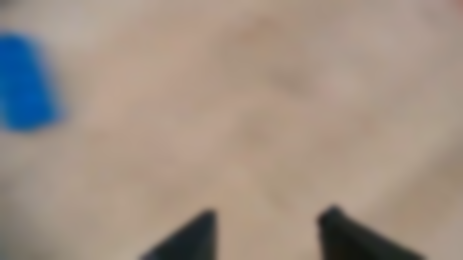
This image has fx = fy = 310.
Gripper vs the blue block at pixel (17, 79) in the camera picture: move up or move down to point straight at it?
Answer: Up.
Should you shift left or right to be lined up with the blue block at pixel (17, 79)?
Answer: Left.
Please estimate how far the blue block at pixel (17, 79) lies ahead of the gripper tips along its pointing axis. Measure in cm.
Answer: Around 13.3 cm.
